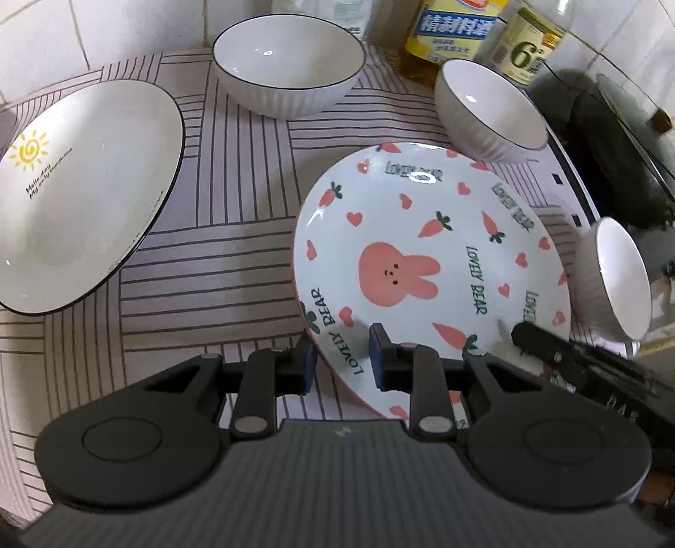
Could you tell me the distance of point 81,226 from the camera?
0.16 meters

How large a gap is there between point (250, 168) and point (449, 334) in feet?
0.59

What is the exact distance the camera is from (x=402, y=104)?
0.28 m

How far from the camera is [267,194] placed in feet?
0.71

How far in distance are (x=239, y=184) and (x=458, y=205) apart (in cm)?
16.4

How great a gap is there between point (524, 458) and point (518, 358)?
0.547 feet

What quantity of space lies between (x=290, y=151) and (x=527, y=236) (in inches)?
7.78

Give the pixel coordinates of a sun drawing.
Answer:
[30,149]

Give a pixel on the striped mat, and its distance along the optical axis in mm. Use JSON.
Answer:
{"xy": [220, 252], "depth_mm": 195}

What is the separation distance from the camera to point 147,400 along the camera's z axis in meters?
0.06

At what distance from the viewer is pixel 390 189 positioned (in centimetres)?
21.4

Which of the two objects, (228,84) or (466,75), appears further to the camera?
(466,75)

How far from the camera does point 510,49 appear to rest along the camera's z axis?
25.8 cm

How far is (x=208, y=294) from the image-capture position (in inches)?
7.26

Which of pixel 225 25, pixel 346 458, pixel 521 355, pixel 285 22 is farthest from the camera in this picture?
pixel 225 25

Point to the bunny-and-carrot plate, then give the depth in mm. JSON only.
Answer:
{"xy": [426, 269], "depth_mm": 207}

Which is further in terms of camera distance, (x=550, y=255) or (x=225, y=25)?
(x=225, y=25)

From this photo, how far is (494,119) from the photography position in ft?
0.91

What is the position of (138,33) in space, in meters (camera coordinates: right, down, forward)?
(-0.220, -0.253, 0.219)

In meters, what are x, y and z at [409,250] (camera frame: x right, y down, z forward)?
(0.047, -0.010, 0.209)
